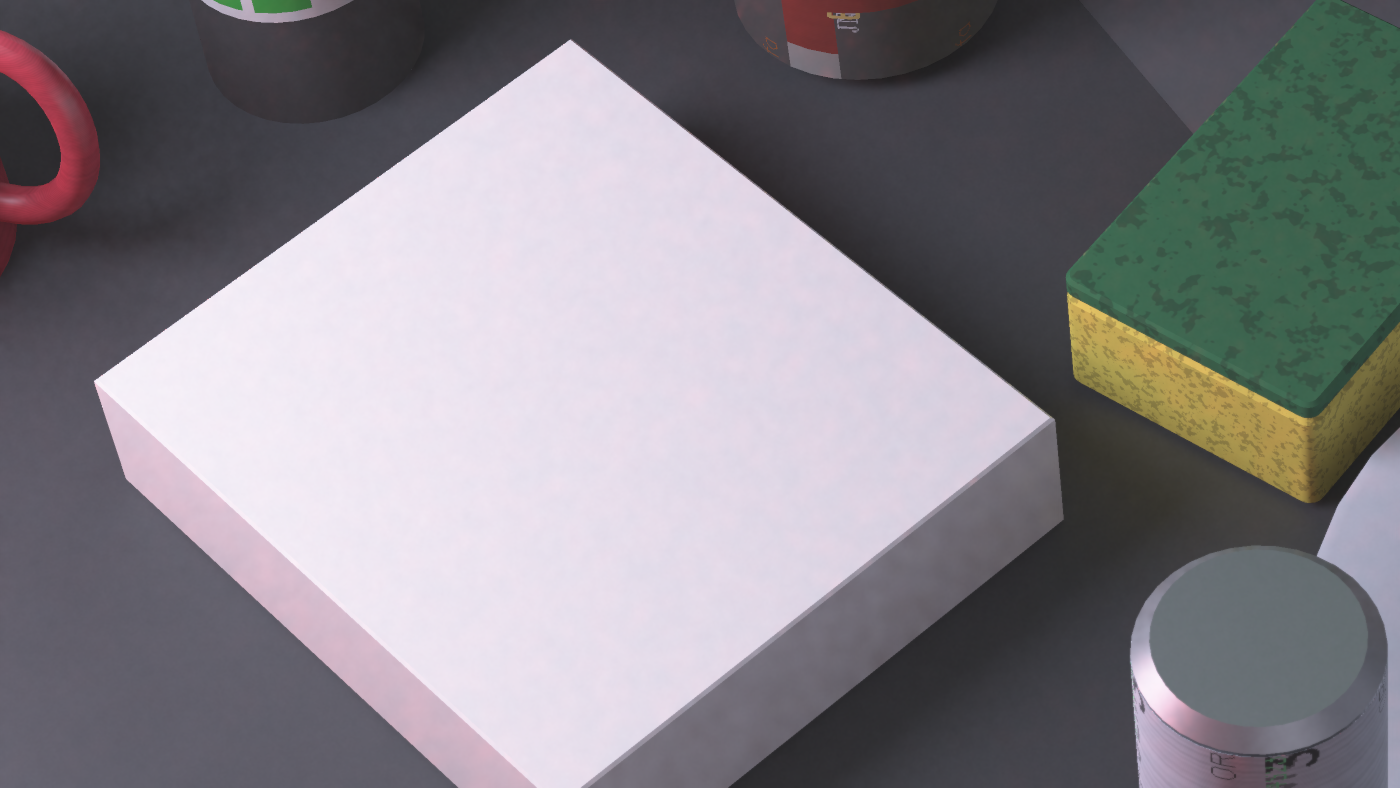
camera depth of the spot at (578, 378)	1198 millimetres.
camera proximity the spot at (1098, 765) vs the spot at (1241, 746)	The spot at (1241, 746).
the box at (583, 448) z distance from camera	1184 millimetres.
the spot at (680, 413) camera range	1188 millimetres.
